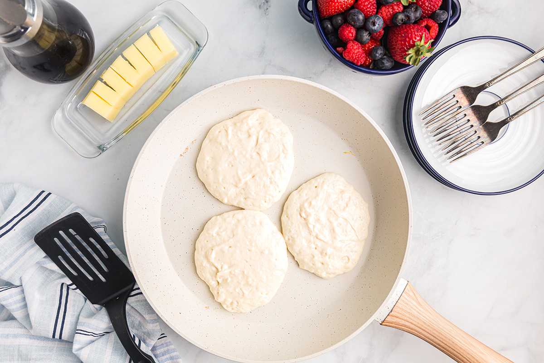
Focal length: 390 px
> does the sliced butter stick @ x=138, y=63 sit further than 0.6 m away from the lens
No
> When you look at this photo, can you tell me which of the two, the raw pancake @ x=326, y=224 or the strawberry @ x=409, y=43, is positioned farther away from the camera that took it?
The raw pancake
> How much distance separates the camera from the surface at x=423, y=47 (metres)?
Around 0.345 m
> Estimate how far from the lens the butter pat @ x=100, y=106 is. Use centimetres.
Around 39.8 cm
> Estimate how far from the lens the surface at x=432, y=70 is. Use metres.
Around 0.414 m
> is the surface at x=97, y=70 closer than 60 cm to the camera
Yes
